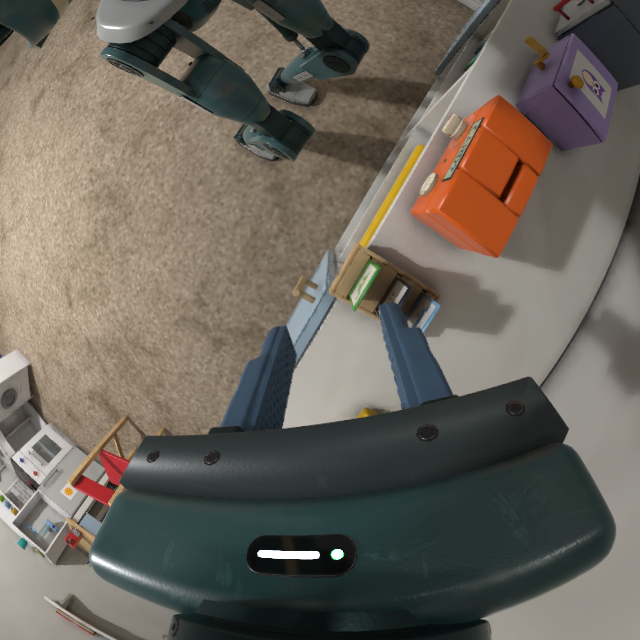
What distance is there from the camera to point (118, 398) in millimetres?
1380

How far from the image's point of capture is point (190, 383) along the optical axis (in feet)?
4.301

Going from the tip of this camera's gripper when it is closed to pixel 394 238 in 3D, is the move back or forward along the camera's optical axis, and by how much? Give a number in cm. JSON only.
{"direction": "forward", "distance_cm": 21.1}

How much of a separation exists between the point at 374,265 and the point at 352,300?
0.154 ft

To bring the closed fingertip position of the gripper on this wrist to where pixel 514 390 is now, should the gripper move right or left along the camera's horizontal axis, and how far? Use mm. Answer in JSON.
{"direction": "right", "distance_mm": 37}

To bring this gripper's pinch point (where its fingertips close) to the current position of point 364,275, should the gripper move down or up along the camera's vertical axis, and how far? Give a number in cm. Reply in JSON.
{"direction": "up", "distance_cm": 5.8}

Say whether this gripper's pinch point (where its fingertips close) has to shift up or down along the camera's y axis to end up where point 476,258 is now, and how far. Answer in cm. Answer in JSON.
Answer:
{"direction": "up", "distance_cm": 9.3}

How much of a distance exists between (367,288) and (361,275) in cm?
6.2

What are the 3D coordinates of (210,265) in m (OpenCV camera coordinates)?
(-0.451, -0.224, 1.125)

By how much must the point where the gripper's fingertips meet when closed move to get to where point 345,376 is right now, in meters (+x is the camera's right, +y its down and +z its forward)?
(0.030, 0.079, 0.278)

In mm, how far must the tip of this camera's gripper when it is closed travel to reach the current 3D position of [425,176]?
298

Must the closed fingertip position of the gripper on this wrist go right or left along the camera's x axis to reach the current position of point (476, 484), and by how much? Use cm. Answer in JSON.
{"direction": "right", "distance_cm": 1.9}

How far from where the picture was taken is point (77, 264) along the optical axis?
113.2 centimetres

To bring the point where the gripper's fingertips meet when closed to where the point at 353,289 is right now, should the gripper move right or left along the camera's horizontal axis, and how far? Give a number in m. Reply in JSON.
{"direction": "right", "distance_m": 0.033}

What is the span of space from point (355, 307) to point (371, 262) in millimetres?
68

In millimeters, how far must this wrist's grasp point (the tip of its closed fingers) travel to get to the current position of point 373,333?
264

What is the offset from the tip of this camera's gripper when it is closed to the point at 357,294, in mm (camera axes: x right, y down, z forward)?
(33, -34, 166)

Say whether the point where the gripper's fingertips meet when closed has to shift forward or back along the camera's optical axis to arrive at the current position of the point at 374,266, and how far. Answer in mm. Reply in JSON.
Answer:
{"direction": "forward", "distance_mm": 156}

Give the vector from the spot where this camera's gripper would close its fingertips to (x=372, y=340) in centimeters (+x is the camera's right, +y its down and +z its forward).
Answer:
(6.7, 2.3, 25.8)

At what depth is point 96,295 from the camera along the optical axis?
1.182 metres
